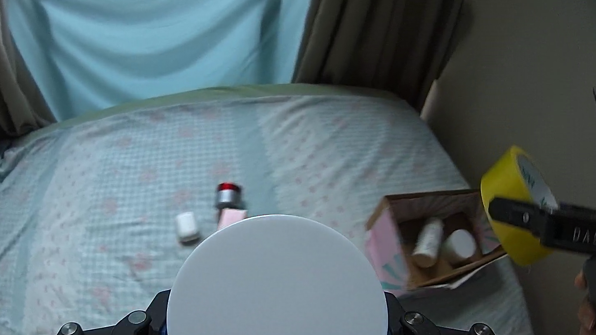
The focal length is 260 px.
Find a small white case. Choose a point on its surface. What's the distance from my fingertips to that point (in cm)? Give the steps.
Where the fingertips would meet: pixel (275, 270), depth ~ 13.1 cm
Small white case: pixel (187, 227), depth ~ 45.0 cm
Forward = object depth - fingertip depth = 45.0 - 13.1 = 31.9 cm
Right of the fingertips ~ -16.4 cm
Down from the fingertips ~ 0.9 cm
Total distance = sqrt(forward**2 + right**2 + down**2) = sqrt(31.9**2 + (-16.4)**2 + 0.9**2) = 35.9 cm
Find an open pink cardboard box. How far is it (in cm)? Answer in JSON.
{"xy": [383, 247], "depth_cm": 41.9}
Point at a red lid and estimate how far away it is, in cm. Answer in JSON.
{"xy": [228, 187], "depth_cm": 47.6}
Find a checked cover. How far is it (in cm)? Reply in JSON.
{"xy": [70, 239], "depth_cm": 41.0}
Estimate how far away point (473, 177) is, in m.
0.735
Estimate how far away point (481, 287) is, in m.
0.417
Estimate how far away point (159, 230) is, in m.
0.454
